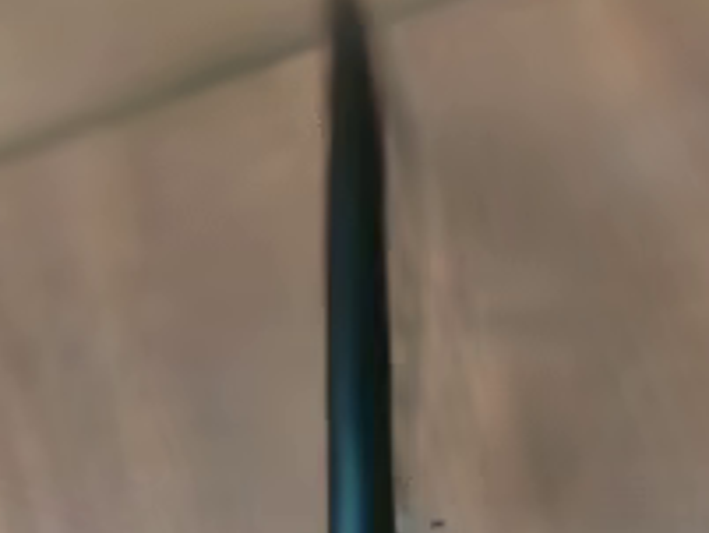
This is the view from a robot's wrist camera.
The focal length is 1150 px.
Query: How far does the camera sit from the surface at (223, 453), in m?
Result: 0.411 m.
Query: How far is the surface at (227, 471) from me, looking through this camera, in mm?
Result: 409 mm.
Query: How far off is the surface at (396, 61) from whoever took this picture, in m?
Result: 0.444 m.
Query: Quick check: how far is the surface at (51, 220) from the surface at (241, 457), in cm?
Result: 12.5 cm.
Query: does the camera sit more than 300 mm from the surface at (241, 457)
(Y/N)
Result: Y.
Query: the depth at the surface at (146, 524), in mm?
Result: 410 mm.
